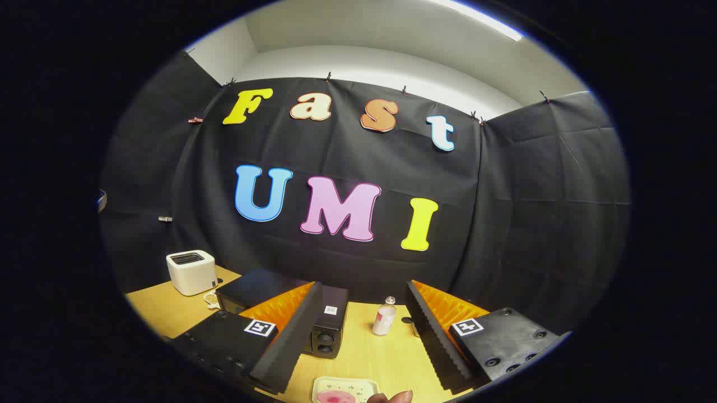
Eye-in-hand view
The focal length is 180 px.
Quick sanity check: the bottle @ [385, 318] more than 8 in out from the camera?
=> yep
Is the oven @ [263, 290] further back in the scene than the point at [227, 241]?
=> nope
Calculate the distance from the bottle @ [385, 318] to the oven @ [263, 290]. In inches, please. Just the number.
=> 14.4
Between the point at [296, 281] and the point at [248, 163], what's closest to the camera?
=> point at [296, 281]
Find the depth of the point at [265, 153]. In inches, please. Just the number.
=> 32.5
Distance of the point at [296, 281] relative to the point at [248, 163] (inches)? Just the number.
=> 29.4
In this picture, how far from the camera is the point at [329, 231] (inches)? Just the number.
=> 33.7
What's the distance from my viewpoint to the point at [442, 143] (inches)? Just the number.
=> 35.8
